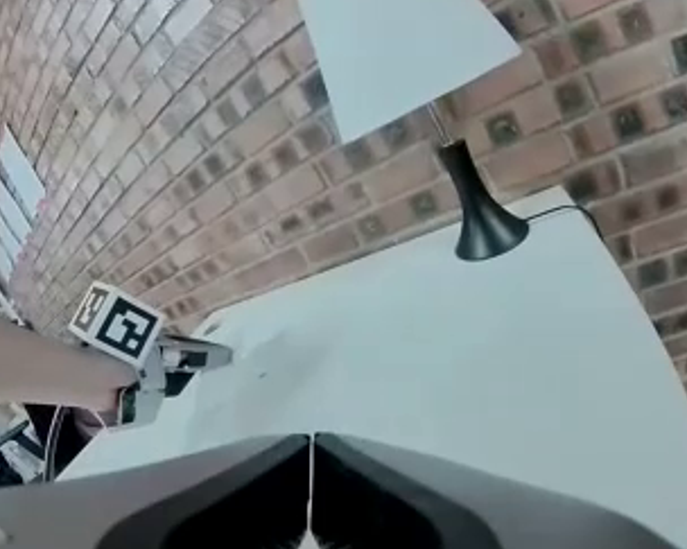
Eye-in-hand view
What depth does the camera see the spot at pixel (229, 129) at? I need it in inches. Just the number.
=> 22.3
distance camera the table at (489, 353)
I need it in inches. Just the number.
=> 10.6
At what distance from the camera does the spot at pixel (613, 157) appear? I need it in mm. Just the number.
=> 401
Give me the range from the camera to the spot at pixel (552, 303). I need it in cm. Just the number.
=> 27.5
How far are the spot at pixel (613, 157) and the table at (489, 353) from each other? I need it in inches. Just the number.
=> 14.5
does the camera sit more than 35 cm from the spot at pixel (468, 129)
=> Yes
